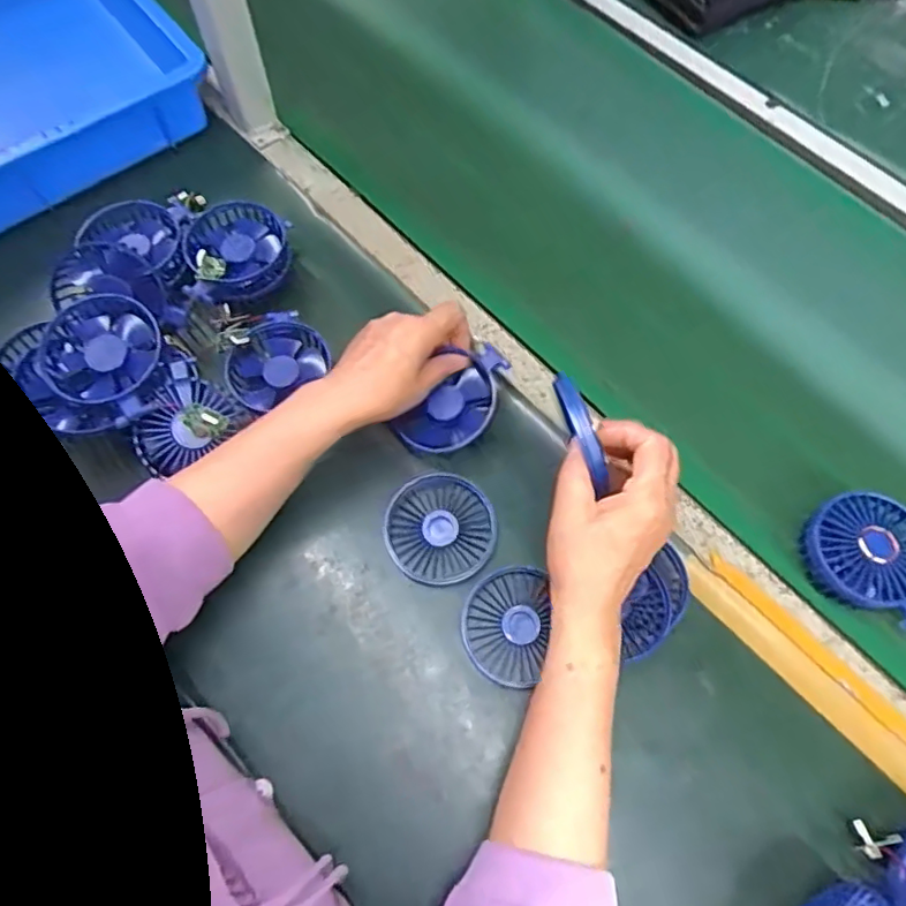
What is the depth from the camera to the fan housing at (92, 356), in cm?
53.5
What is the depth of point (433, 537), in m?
0.536
